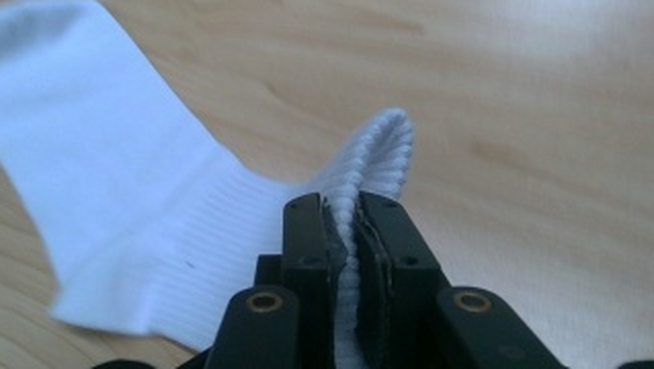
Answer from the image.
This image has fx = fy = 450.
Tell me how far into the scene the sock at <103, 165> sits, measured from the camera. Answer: Close to 7.6 inches.
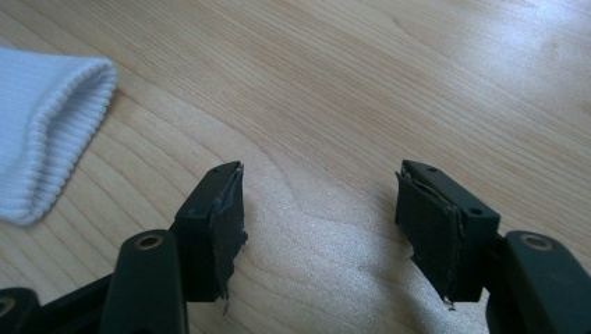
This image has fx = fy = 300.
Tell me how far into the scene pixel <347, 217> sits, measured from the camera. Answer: Close to 4.3 inches.
